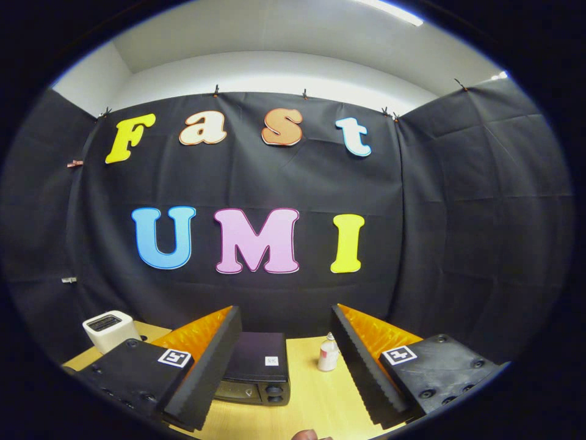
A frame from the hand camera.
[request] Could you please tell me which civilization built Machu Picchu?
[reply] The Inca
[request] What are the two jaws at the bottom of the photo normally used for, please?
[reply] Gripping and picking up objects
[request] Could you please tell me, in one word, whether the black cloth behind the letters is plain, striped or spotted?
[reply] Plain
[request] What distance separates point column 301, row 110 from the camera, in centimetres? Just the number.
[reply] 95.7
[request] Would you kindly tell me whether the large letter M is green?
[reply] No, it's pinkish purple.
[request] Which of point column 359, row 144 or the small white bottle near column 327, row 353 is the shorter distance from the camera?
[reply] small white bottle near column 327, row 353
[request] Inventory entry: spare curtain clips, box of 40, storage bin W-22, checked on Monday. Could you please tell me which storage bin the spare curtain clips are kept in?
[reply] The spare curtain clips are kept in storage bin W-22.
